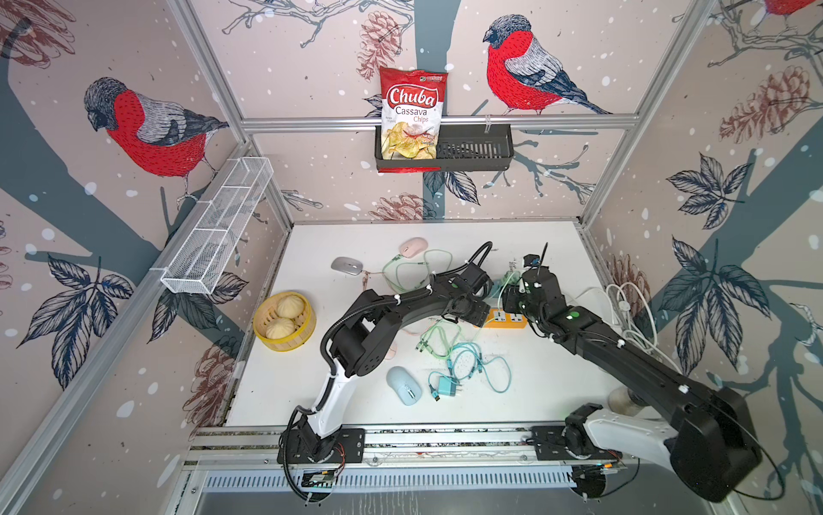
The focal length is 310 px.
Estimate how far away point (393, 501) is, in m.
0.68
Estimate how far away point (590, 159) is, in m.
1.08
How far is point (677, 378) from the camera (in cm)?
45.8
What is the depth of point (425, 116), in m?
0.87
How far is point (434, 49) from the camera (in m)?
0.84
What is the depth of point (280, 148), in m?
1.05
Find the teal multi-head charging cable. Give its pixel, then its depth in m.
(465, 361), 0.880 m
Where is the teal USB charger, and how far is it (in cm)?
(449, 386), 81.2 cm
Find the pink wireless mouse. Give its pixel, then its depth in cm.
(410, 247), 111.5 cm
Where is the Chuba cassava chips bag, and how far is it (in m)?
(413, 100), 0.844 m
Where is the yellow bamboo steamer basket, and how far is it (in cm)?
(284, 321), 90.6 cm
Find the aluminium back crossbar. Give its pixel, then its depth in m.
(248, 124), 0.941 m
